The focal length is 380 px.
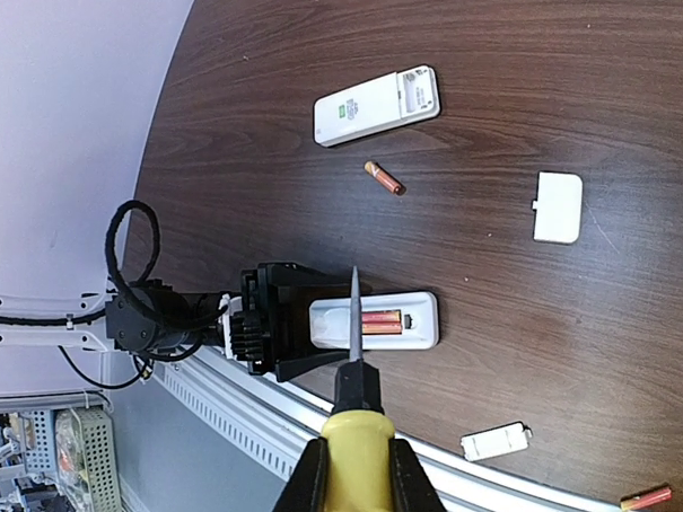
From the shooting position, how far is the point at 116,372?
0.690 m

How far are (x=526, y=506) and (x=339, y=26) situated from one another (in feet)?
1.814

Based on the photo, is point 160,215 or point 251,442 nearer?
point 251,442

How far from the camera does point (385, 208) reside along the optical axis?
362 mm

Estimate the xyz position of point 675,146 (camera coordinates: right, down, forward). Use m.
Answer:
(0.264, -0.087, 0.213)

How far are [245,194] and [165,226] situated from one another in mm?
209

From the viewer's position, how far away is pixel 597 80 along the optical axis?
0.251m

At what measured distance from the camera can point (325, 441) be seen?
0.275 ft

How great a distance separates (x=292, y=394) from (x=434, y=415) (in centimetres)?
16.6

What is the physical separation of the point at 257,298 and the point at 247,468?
26.3 cm

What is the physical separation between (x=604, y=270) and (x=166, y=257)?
1.950 ft

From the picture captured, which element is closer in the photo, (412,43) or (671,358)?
(671,358)

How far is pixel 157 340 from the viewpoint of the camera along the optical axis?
0.301m

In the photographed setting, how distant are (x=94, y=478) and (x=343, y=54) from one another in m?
0.959

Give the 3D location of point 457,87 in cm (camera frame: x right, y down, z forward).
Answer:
(10.9, -16.0, 32.7)

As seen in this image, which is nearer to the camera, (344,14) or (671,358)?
(671,358)

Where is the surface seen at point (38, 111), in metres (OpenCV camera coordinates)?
(-0.565, -0.267, 0.523)

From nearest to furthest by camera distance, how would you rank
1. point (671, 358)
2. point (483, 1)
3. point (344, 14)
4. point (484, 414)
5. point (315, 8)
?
point (671, 358) → point (484, 414) → point (483, 1) → point (344, 14) → point (315, 8)

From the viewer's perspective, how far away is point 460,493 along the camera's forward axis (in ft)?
0.951

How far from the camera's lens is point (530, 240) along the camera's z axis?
0.283 meters

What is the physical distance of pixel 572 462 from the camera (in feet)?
0.788

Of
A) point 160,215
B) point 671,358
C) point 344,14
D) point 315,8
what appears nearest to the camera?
point 671,358

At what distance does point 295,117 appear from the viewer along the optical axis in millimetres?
442
